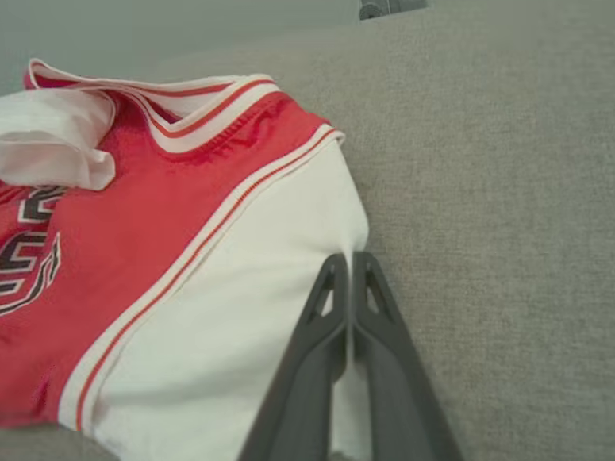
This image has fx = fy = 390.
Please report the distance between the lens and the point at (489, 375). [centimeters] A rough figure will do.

12 centimeters

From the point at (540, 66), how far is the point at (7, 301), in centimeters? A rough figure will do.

28 centimeters

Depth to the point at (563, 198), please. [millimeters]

145 millimeters

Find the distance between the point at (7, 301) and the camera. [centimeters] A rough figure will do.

18 centimeters

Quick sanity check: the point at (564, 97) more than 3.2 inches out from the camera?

Yes

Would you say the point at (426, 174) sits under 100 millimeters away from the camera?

No

